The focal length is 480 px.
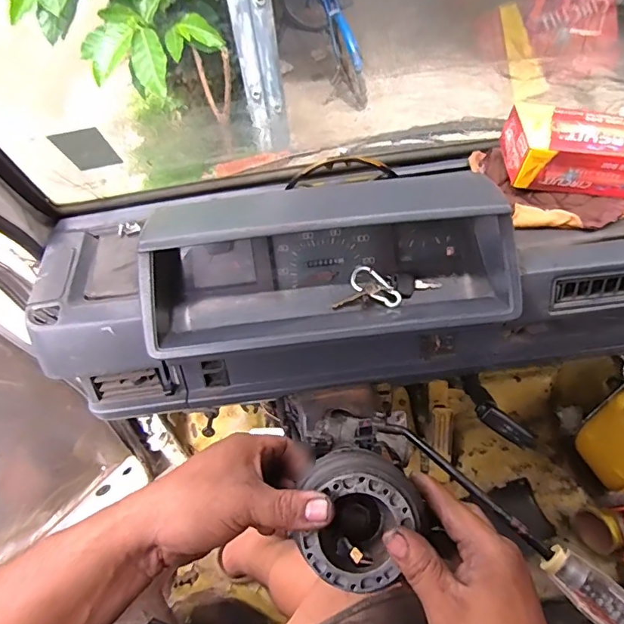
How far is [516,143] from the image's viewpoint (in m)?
0.563

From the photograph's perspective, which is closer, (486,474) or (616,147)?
(616,147)

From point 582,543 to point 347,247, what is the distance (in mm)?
792

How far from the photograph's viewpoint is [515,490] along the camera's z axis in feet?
3.202

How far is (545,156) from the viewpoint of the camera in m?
0.526

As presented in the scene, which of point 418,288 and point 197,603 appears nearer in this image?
point 418,288

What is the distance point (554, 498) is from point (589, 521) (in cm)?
9.4

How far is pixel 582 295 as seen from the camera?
516 mm

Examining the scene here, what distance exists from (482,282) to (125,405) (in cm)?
45.1

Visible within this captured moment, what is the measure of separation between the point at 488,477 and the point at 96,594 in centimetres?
89.6

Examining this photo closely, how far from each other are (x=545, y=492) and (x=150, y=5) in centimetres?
185.8

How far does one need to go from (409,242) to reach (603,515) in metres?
0.684

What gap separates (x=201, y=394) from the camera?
1.961 feet

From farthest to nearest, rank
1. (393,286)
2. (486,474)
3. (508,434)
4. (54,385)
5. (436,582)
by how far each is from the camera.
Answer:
(486,474) → (54,385) → (508,434) → (393,286) → (436,582)

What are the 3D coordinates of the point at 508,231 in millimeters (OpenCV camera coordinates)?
(194, -79, 476)

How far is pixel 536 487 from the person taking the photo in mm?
1018

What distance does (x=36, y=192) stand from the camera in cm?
59.9

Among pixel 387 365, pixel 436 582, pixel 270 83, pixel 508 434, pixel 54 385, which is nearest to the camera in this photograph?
pixel 436 582

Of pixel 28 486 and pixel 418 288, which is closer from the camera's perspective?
pixel 418 288

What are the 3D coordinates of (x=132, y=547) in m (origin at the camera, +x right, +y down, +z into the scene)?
(-0.117, 0.155, 0.313)

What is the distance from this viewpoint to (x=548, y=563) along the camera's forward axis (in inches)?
17.70

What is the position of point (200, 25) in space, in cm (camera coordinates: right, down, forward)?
(-36.6, -94.4, 166.7)

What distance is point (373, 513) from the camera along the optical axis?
36.4 cm
